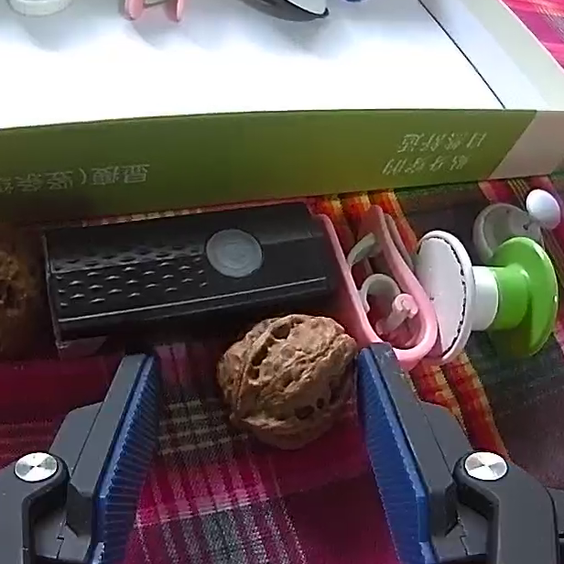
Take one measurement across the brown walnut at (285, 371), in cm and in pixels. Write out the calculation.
True span ≈ 2.8 cm
Opposite edges: (280, 447), (290, 315)
Span in pixels = √((290 - 280)² + (447 - 315)²) = 132 px
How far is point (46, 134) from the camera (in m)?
0.12
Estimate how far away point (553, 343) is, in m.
0.16
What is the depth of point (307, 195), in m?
0.17
